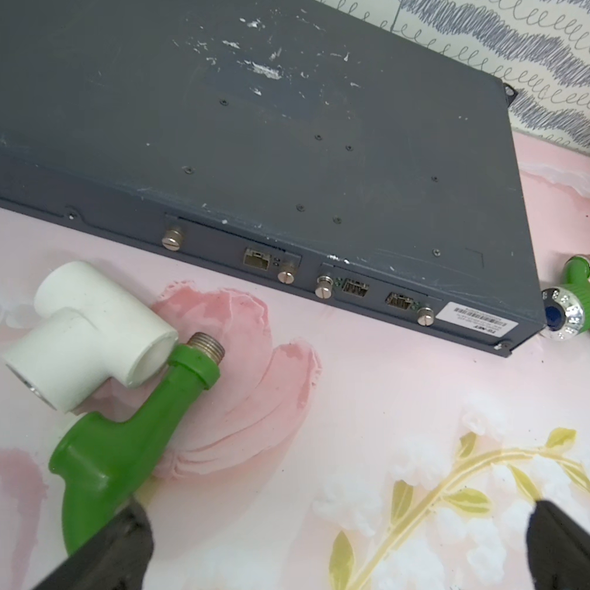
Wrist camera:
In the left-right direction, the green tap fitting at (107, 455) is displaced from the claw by one hundred three millimetres to the left.
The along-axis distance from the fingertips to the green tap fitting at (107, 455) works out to sixty-four millimetres.
